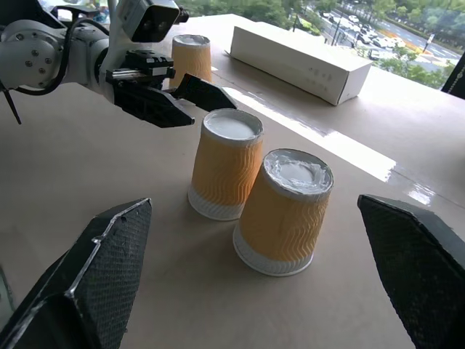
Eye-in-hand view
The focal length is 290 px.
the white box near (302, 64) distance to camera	20.2 in
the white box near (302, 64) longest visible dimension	11.0 in
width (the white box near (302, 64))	3.9 in
